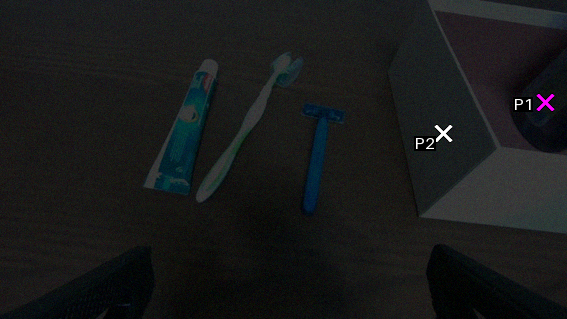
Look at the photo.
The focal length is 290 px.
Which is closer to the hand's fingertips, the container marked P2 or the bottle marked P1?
container

